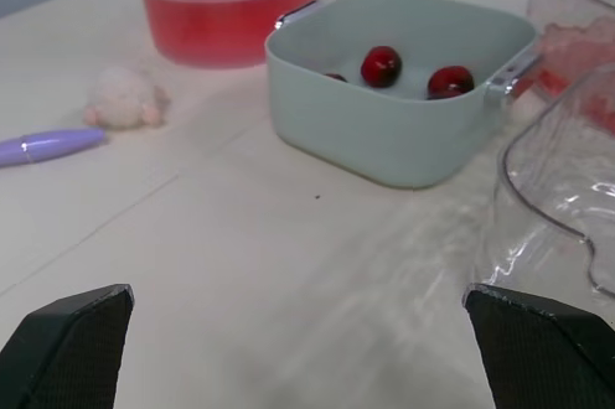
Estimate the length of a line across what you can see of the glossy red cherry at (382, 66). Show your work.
True size: about 2.9 cm
Opposite edges: (365, 58), (398, 75)
Apparent size = sqrt((398 - 365)^2 + (75 - 58)^2) = 37 px
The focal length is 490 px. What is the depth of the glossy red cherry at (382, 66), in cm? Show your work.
Depth = focal length * true size / apparent size = 490 * 2.9 / 37 = 38.4 cm
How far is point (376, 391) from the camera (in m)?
0.207
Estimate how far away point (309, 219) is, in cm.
28.6
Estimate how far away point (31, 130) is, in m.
0.377
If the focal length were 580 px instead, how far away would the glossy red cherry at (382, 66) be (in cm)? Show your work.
Depth = focal length * true size / apparent size = 580 * 2.9 / 37 = 45.5 cm
